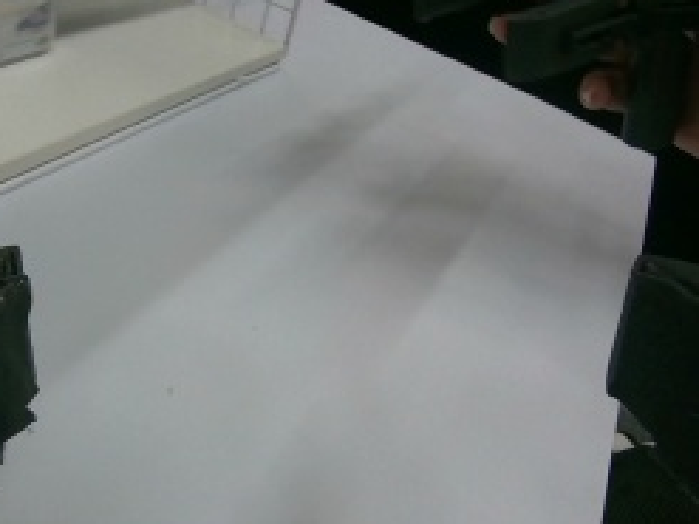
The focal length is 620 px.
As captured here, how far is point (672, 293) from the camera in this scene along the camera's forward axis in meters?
0.087

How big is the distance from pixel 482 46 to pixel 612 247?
316mm

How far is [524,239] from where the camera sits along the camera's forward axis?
0.358 m

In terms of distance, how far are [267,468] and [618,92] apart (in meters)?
0.240

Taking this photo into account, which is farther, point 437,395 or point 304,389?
point 437,395

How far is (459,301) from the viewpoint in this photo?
0.294m

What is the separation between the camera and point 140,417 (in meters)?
0.190

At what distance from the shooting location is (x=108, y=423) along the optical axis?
18.4 centimetres

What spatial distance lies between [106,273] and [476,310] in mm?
166

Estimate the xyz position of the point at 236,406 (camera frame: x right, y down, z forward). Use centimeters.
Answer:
(-3.9, 4.9, 20.7)

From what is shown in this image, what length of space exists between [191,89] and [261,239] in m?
0.117

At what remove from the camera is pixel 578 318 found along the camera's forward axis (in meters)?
0.317

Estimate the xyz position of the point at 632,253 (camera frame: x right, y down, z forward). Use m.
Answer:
(0.164, -0.005, 0.387)

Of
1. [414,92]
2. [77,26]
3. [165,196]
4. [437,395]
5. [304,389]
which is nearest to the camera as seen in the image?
[304,389]

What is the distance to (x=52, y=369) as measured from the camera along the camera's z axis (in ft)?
0.624

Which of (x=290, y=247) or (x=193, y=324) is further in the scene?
(x=290, y=247)

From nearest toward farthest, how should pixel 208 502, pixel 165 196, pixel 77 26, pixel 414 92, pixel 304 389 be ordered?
pixel 208 502 → pixel 304 389 → pixel 165 196 → pixel 77 26 → pixel 414 92

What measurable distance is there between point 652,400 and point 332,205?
0.239 m

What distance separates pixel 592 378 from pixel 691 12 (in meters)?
0.148

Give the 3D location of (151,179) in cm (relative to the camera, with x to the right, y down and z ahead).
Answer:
(-9.5, -3.9, 28.5)

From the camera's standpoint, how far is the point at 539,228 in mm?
372

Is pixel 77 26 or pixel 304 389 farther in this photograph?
pixel 77 26

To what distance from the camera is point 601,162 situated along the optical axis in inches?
18.90
